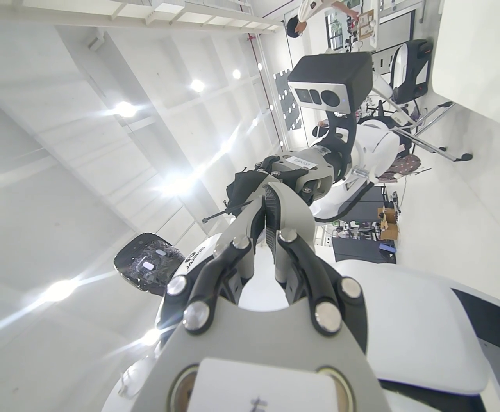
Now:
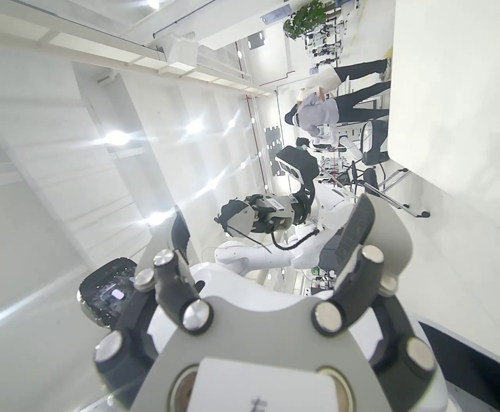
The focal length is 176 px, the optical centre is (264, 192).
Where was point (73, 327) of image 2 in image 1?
hidden
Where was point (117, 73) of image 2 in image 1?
[105, 32]
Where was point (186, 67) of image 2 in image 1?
[174, 8]
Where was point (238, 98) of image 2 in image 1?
[240, 40]
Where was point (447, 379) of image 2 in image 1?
[475, 336]
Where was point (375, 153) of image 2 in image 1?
[409, 87]
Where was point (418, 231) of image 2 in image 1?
[454, 177]
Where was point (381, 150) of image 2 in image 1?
[417, 81]
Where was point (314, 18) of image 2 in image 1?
out of view
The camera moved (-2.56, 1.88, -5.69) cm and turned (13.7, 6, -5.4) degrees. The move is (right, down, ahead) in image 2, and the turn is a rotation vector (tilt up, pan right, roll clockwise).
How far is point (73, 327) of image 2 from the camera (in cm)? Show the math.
Match in image 1: hidden, so can't triangulate
Depth ≈ 289.5 cm
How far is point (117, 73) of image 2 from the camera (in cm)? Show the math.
Match in image 1: (105, 32)
Lens distortion: small
Corrected for the turn = (105, 32) rotated by (-13.7, -6, 5.4) degrees = (115, 73)
Disparity in x = 115 − 117 = -2 px, too small to triangulate
Depth ≈ 372.3 cm
